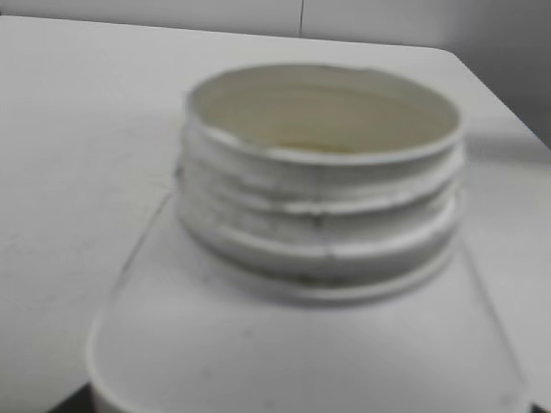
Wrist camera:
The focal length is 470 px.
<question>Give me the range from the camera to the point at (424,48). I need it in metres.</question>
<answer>The point at (424,48) sits about 0.606 m away.</answer>
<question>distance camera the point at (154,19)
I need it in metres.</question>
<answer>Around 0.616 m.</answer>
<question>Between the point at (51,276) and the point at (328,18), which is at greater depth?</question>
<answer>The point at (328,18), I'd say.</answer>
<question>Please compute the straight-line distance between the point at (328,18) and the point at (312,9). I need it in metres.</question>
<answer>The distance is about 0.024 m.</answer>
